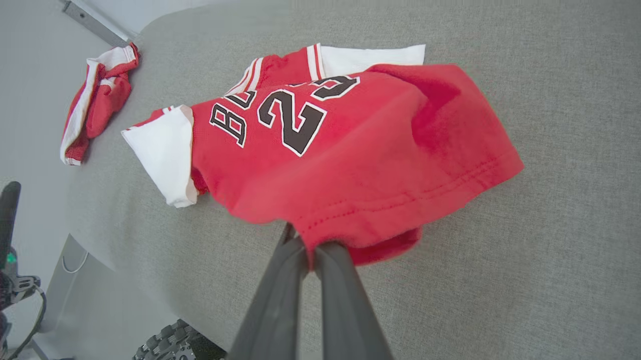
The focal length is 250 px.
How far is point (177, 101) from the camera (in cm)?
35.5
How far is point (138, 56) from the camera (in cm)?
44.8
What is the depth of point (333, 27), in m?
0.297
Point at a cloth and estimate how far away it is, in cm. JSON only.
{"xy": [105, 89], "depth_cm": 39.9}
